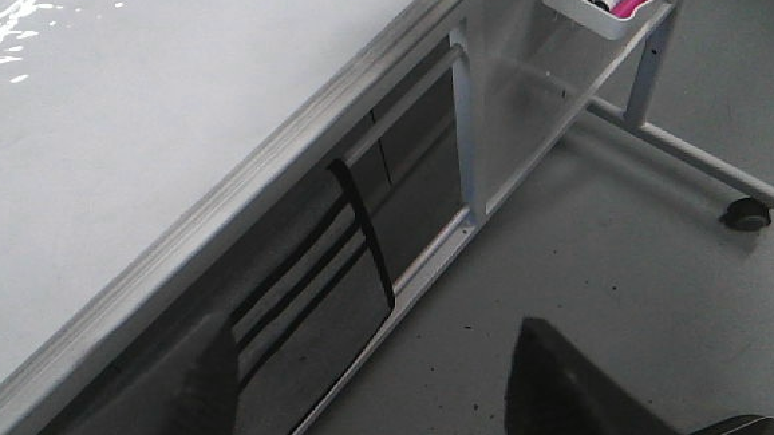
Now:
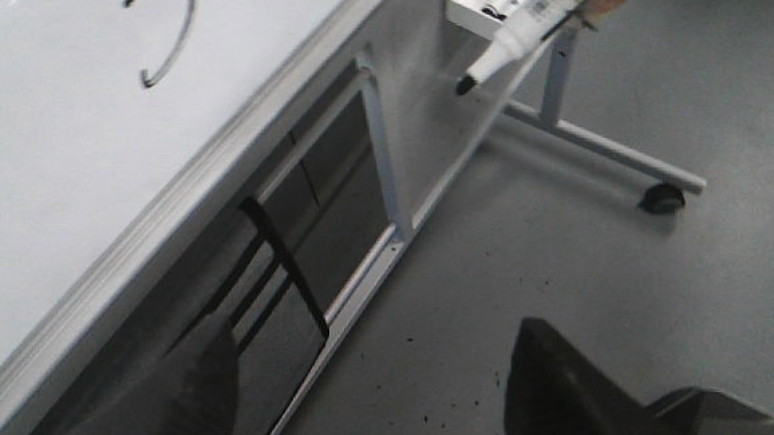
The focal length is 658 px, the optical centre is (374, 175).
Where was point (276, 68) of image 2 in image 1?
[376, 34]
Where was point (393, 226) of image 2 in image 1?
[466, 209]
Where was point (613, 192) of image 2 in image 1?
[695, 201]
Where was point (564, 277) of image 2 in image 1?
[633, 283]
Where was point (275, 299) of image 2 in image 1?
[351, 260]
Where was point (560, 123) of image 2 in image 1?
[645, 125]
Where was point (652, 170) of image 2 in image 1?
[738, 183]
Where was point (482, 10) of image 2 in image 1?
out of view
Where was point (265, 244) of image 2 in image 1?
[348, 206]
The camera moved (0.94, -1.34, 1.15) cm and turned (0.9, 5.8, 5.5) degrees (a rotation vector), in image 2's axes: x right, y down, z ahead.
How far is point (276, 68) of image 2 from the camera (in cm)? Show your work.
Same point in image 1: (376, 34)
Lens distortion: small
Without the rotation = (376, 34) rotated by (-0.9, -5.8, -5.5) degrees = (296, 48)
Disparity in x = 296 - 276 = 20 px
Pixels from centre = 296 - 374 = -78 px
Depth = (focal length × move right - pixels from centre × move ahead) / disparity = (658 × 0.94 - (-78) × 1.15) / 20 = (618.52 - (-89.7)) / 20 = 708.22 / 20 = 35.4 cm
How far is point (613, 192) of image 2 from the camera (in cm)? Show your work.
Same point in image 1: (695, 201)
Lens distortion: small
Without the rotation = (695, 201) rotated by (-0.9, -5.8, -5.5) degrees = (618, 184)
Disparity in y = 184 - 192 = -8 px, too small to triangulate
Depth ≈ 121.3 cm
